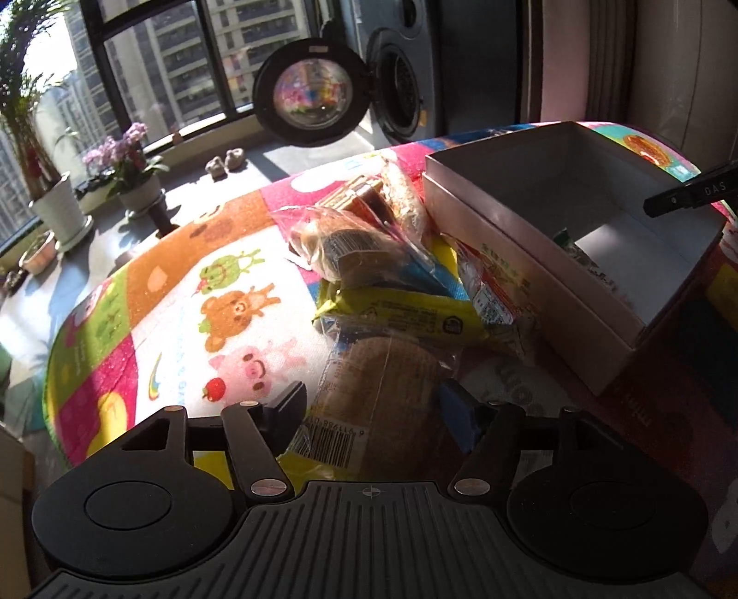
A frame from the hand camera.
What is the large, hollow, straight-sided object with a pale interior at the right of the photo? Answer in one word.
Box
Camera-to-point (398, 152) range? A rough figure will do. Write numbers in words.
forty centimetres
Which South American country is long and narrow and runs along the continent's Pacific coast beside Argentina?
That country is Chile.
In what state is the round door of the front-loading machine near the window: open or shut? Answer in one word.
Open
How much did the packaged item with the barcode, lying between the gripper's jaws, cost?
The photo doesn't show what it cost, so I can't tell.
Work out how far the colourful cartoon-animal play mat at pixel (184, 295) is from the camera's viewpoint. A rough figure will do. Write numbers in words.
thirty centimetres
